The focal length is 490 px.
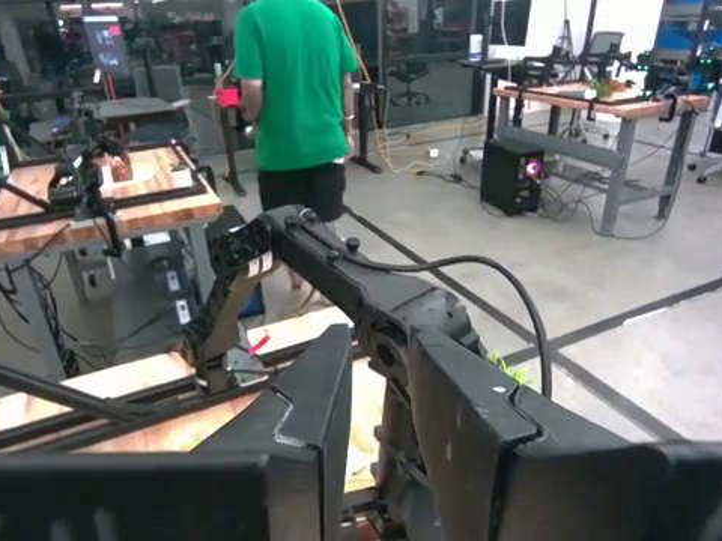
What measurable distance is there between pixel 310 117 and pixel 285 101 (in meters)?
0.11

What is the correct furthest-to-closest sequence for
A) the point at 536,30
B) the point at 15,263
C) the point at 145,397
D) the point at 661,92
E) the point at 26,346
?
the point at 536,30, the point at 661,92, the point at 26,346, the point at 15,263, the point at 145,397

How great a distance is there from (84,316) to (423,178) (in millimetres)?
3212

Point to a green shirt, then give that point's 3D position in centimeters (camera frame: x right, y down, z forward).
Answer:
[295, 75], at (-23.0, -68.3, 170.0)

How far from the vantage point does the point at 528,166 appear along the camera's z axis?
139.53 inches

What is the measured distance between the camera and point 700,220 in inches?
140.11

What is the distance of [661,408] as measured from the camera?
194.9 cm

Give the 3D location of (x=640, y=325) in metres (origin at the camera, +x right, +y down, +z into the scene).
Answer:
(1.366, 0.268, 2.443)

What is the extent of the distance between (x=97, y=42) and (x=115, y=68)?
15.9 centimetres

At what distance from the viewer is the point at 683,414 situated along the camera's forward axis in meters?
1.92

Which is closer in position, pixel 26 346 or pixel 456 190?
pixel 26 346

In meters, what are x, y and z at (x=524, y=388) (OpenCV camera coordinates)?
(0.025, 0.018, 0.076)

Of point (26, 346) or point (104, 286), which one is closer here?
point (26, 346)

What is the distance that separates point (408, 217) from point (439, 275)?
3.167 feet

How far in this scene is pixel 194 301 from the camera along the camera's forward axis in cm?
223.0

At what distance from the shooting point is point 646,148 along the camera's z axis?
4120 millimetres

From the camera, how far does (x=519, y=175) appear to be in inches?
139.72

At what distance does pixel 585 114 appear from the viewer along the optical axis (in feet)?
12.03
